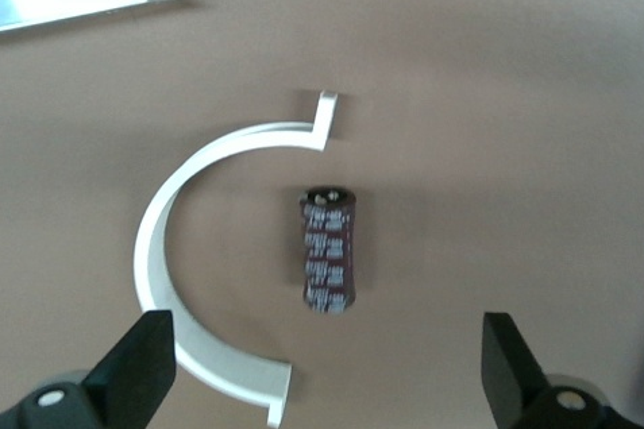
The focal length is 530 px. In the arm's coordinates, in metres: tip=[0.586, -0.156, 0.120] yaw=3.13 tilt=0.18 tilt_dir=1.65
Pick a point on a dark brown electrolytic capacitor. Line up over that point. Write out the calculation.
Dark brown electrolytic capacitor: pixel (327, 208)
Where the gripper would land: (336, 214)
Error right in the picture ≈ -0.004 m
Error up in the picture ≈ 0.003 m
Picture right, in the arm's axes = (cos(yaw), sin(yaw)) = (cos(3.13), sin(3.13)) = (-1.000, 0.012)
Picture up, in the arm's axes = (-sin(yaw), cos(yaw)) = (-0.012, -1.000)
Move = error right × picture right + error up × picture up = -0.004 × (-1.000, 0.012) + 0.003 × (-0.012, -1.000) = (0.004, -0.003) m
Goal = tip + move = (0.586, -0.156) + (0.004, -0.003) = (0.590, -0.159) m
Distance to move = √(0.004² + (-0.003)²) = 0.005 m
Lined up before moving (within 0.02 m)? 0.005 < 0.02, so yes
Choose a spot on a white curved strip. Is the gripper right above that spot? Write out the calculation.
White curved strip: pixel (253, 379)
Where the gripper would land: (336, 214)
Error right in the picture ≈ -0.053 m
Error up in the picture ≈ -0.110 m
Picture right, in the arm's axes = (cos(yaw), sin(yaw)) = (cos(3.13), sin(3.13)) = (-1.000, 0.012)
Picture up, in the arm's axes = (-sin(yaw), cos(yaw)) = (-0.012, -1.000)
Move = error right × picture right + error up × picture up = -0.053 × (-1.000, 0.012) + (-0.110) × (-0.012, -1.000) = (0.054, 0.109) m
Goal = tip + move = (0.586, -0.156) + (0.054, 0.109) = (0.640, -0.047) m
Distance to move = √(0.054² + 0.109²) = 0.122 m
Lined up (within 0.02 m)? 0.122 ≥ 0.02, so no
